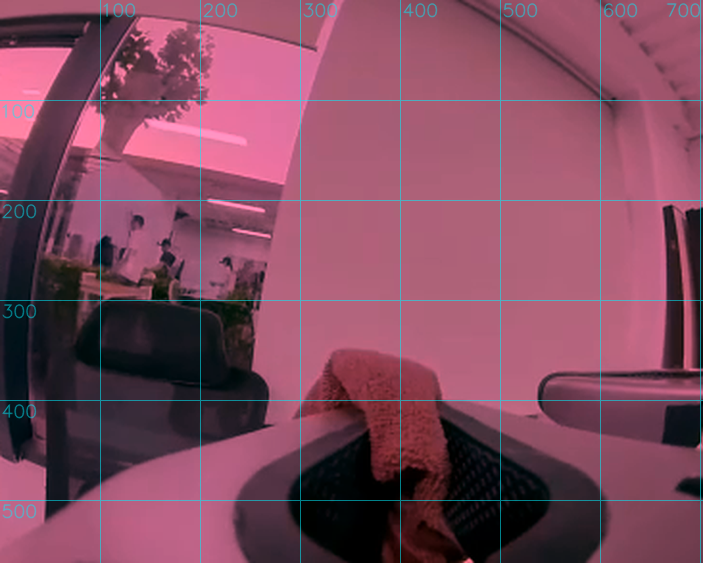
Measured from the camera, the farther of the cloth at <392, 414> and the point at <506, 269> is the point at <506, 269>.
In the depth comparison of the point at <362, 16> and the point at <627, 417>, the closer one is the point at <627, 417>.
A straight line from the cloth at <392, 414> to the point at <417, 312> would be eighty-two centimetres long.
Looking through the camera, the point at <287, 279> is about eighty-one centimetres away.
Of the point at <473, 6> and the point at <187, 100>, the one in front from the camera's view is the point at <187, 100>.
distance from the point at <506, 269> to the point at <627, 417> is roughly ninety-eight centimetres
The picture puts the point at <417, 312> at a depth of eighty-eight centimetres.
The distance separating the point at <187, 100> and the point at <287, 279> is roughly seventy centimetres.
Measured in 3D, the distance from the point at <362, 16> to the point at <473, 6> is sixty-six centimetres.
